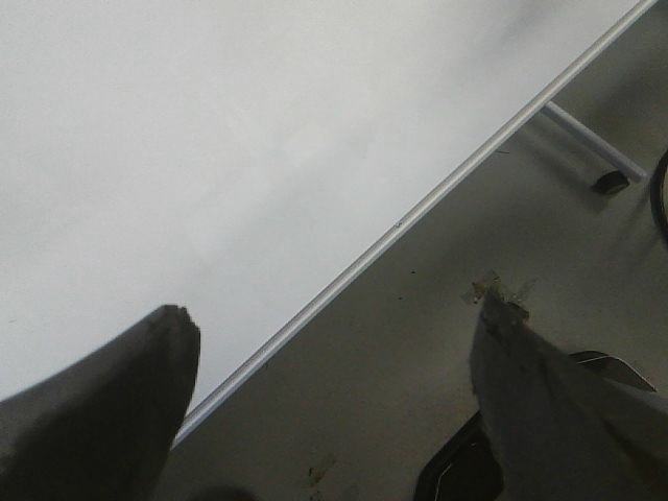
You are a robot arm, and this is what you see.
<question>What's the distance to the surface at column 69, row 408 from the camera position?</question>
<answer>0.073 m.</answer>
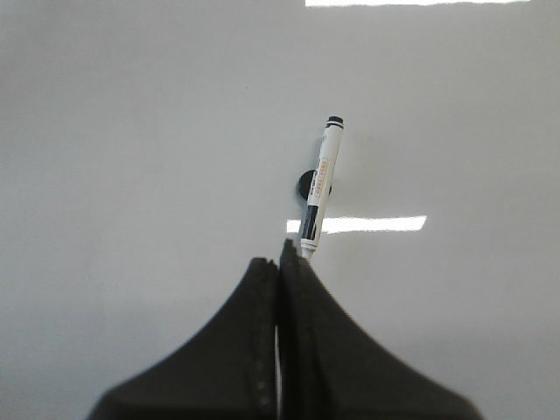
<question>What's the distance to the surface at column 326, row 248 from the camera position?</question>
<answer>0.371 m.</answer>
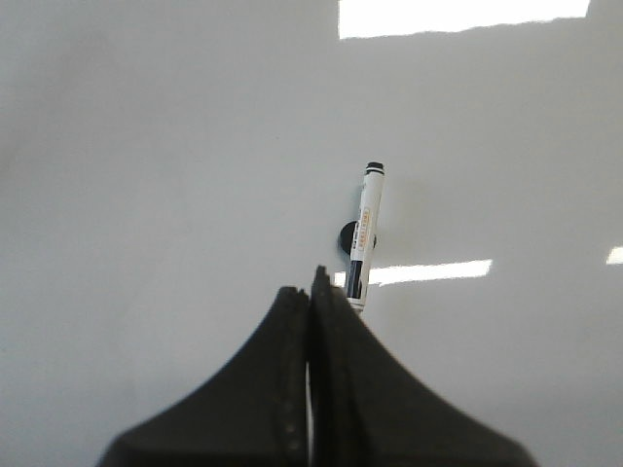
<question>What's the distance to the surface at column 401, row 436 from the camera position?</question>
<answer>0.061 m.</answer>
